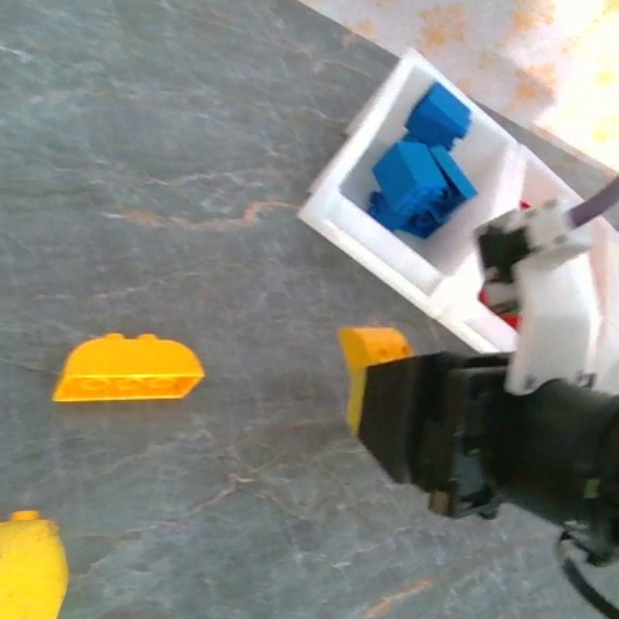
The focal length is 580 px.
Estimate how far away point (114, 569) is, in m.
0.257
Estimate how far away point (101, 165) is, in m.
0.346
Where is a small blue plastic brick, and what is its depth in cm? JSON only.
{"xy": [439, 119], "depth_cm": 45.0}
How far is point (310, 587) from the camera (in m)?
0.303
